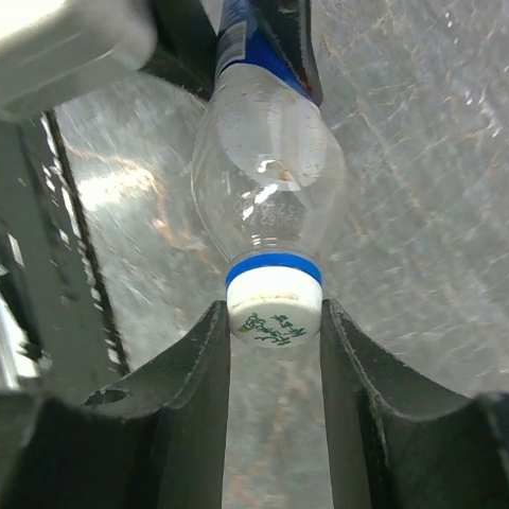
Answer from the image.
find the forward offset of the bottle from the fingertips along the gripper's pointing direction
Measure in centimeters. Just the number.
3.7
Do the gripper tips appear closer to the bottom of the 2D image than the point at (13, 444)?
no
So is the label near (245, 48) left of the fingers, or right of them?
left
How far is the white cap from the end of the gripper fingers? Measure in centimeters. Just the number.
2.1
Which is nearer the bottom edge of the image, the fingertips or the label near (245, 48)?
the fingertips
